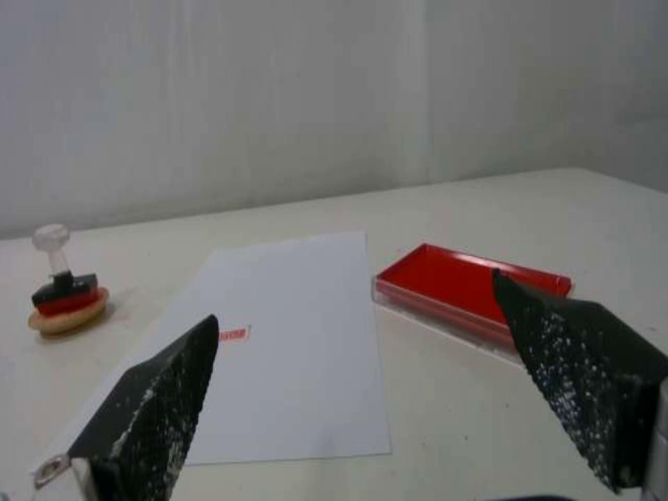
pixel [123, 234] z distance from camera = 52.8 centimetres
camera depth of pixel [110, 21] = 53.6 centimetres
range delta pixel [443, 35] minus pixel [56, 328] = 23.9 centimetres
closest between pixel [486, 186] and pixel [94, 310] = pixel [94, 310]
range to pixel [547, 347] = 9.1 centimetres
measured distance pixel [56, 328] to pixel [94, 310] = 2.9 centimetres
